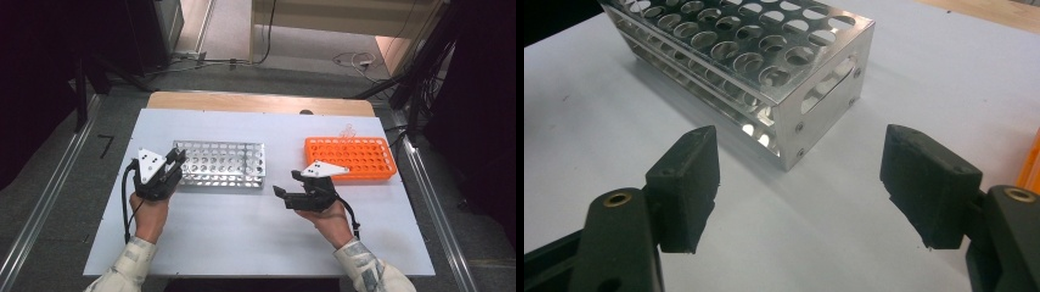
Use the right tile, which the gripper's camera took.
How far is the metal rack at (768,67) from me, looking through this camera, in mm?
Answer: Approx. 164 millimetres
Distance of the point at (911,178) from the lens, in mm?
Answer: Approx. 85 millimetres
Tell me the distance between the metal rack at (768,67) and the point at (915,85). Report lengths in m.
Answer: Approx. 0.155 metres
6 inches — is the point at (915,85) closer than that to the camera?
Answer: Nope
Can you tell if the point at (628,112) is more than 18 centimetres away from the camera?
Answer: Yep
